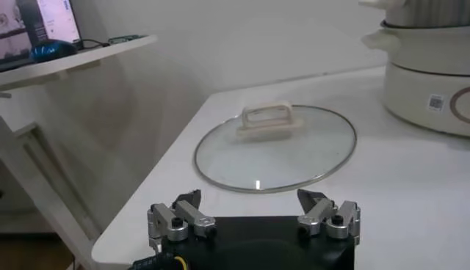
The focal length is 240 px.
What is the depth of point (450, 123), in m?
0.325
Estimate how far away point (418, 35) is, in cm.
31.9
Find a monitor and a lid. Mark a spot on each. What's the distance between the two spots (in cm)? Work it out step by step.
Monitor: pixel (37, 20), depth ≈ 71.3 cm
Lid: pixel (276, 148), depth ≈ 40.6 cm
Difference in the image plane ≈ 75.7 cm
Depth difference = 71.3 - 40.6 = 30.7 cm
Distance = sqrt(difference in the image plane^2 + depth difference^2) = sqrt(75.7^2 + 30.7^2) = 81.7 cm
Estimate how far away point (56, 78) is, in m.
0.431
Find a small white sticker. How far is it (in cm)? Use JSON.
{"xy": [436, 102], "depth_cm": 32.9}
